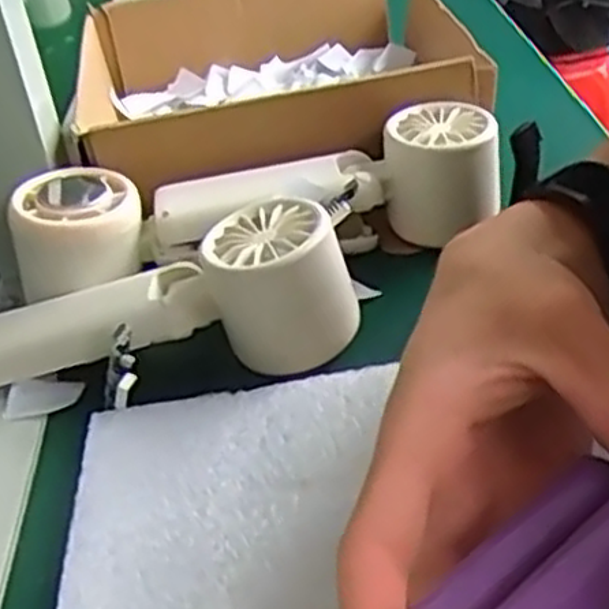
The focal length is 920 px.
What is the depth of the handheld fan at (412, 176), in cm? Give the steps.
Endpoints: (157, 189), (500, 187)
Real size ≈ 16.5 cm
Apparent size = √((500 − 157)² + (189 − 187)²) = 343 px
Depth = focal length × real size ÷ apparent size = 920 × 16.5 ÷ 343 = 44.3 cm
